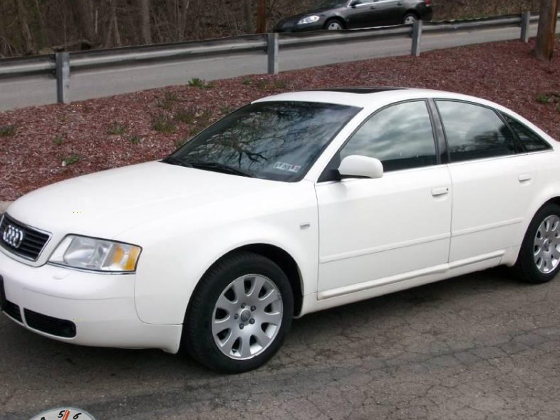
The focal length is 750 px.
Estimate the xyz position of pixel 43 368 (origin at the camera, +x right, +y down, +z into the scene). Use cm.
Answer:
(-138, 92, 439)

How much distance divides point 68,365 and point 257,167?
1670 millimetres

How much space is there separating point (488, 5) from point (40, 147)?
2576cm

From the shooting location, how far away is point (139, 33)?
94.6 feet

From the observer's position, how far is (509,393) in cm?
415

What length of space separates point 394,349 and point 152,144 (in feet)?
17.5

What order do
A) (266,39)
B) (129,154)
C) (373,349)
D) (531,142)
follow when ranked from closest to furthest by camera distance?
(373,349) → (531,142) → (129,154) → (266,39)

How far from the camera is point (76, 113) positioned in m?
9.89

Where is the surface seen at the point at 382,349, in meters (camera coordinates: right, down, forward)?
(0.65, 0.88, 4.78)

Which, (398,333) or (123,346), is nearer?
(123,346)

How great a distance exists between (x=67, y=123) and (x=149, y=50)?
225 centimetres

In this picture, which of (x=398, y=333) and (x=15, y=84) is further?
(x=15, y=84)

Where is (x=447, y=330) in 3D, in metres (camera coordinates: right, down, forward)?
(1.14, 0.82, 5.14)

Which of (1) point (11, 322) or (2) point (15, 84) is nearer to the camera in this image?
(1) point (11, 322)

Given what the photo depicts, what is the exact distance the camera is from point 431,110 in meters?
5.47

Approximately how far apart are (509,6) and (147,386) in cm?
2905

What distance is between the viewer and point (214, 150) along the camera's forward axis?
5.29m

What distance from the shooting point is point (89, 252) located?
13.1 ft

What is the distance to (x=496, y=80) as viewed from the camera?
13.9m

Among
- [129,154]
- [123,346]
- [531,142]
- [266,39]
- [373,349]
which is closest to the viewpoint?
[123,346]

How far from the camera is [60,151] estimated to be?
8.71 meters

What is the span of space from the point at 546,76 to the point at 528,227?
9.45 m

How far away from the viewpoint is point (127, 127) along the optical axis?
9597 millimetres
